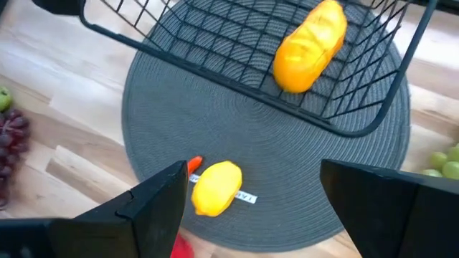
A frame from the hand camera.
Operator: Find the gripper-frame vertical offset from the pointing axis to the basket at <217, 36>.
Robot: Up 6.3 cm.
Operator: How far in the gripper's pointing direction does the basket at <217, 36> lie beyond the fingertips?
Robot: 25.5 cm.
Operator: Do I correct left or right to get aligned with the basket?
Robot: Left.
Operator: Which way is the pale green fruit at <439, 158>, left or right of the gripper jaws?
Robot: Right.
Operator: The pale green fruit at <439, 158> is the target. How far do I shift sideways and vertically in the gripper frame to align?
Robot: Right 20.7 cm / down 5.9 cm.
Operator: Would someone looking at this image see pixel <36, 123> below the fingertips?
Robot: No.
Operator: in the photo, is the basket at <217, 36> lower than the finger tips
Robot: No.
